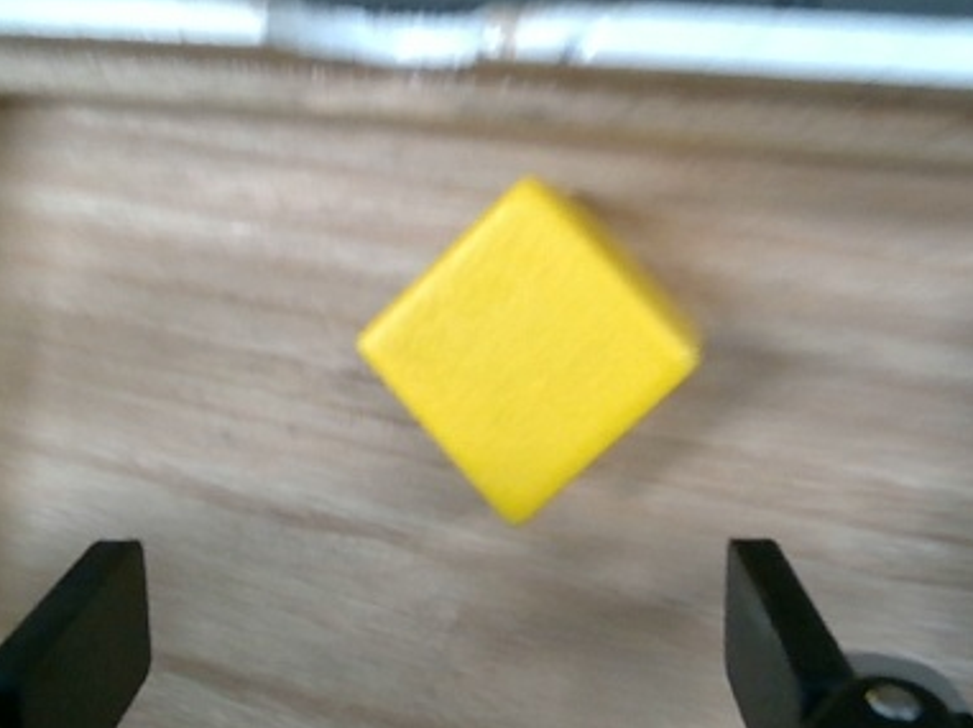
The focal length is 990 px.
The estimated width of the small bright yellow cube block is 5 cm.
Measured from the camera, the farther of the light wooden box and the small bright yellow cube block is the light wooden box.
